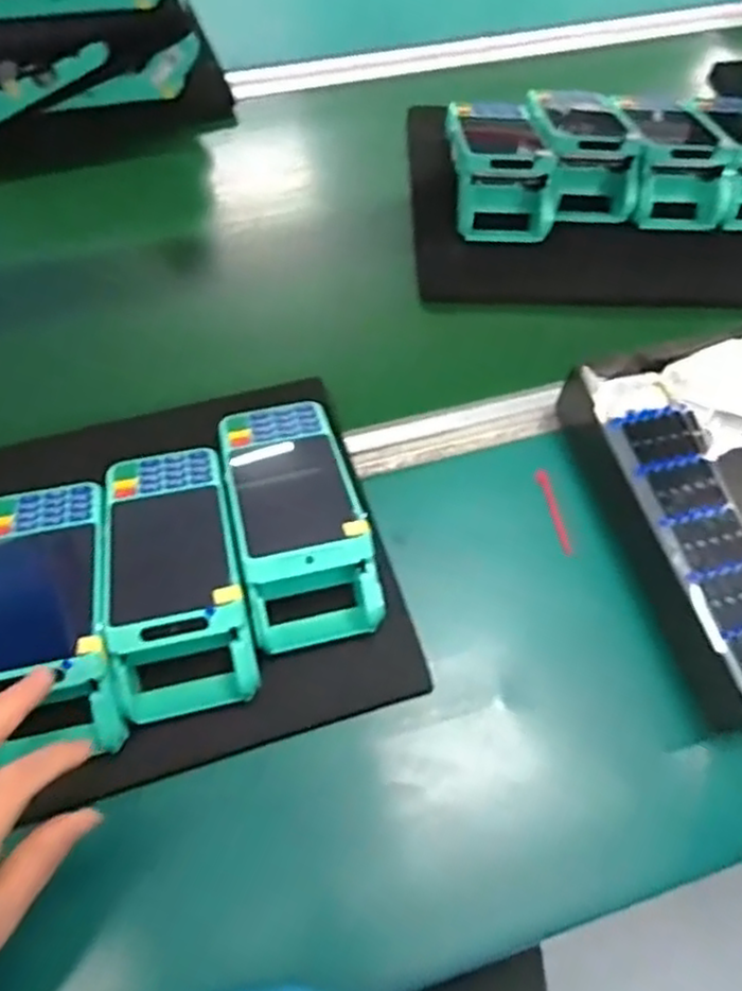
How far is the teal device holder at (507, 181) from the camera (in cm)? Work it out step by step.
Endpoints: (499, 102), (499, 243)
Physical span ~ 12.3 cm
Span in pixels = 243 - 102 = 141 px
Focal length ~ 750 px
Depth = focal length * physical span / span in pixels = 750 * 12.3 / 141 = 65.4 cm
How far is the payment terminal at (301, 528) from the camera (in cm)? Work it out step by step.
Endpoints: (277, 405), (326, 644)
Physical span ~ 15.7 cm
Span in pixels = sqrt((326 - 277)**2 + (644 - 405)**2) = 244 px
Depth = focal length * physical span / span in pixels = 750 * 15.7 / 244 = 48.3 cm
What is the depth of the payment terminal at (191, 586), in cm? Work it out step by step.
Endpoints: (143, 457), (193, 714)
Physical span ~ 16.0 cm
Span in pixels = sqrt((193 - 143)**2 + (714 - 457)**2) = 262 px
Depth = focal length * physical span / span in pixels = 750 * 16.0 / 262 = 45.8 cm
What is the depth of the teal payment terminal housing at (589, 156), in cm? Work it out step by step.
Endpoints: (582, 91), (582, 223)
Physical span ~ 12.0 cm
Span in pixels = 223 - 91 = 132 px
Depth = focal length * physical span / span in pixels = 750 * 12.0 / 132 = 68.2 cm
